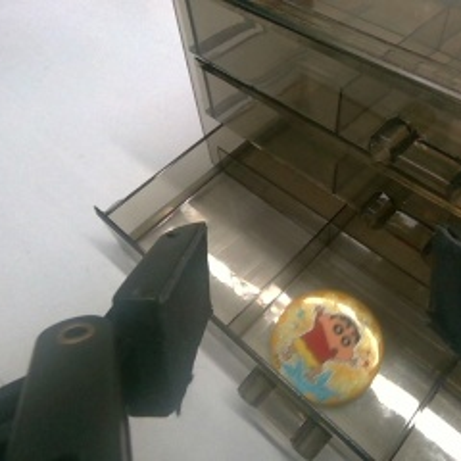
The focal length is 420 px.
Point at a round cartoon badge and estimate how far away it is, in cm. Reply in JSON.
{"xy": [325, 339], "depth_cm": 16.4}
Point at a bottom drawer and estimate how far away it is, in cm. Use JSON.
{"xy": [289, 241], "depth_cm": 20.1}
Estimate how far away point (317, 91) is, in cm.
13.6
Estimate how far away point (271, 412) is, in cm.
15.8
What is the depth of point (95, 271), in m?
0.196
